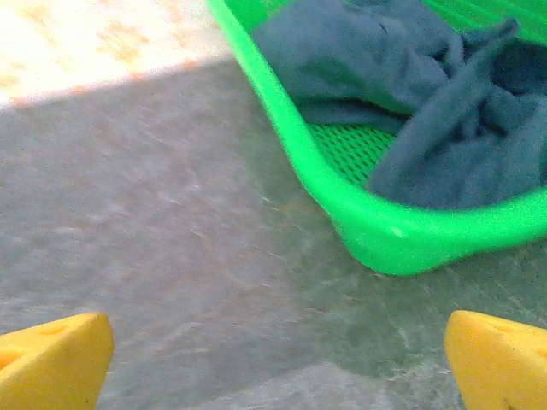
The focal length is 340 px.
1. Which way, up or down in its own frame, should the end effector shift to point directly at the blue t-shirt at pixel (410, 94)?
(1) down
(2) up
2
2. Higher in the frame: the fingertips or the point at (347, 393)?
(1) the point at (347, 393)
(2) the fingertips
2
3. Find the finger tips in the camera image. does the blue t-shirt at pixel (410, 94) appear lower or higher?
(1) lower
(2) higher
2
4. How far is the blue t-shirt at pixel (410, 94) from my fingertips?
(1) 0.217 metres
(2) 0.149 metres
1
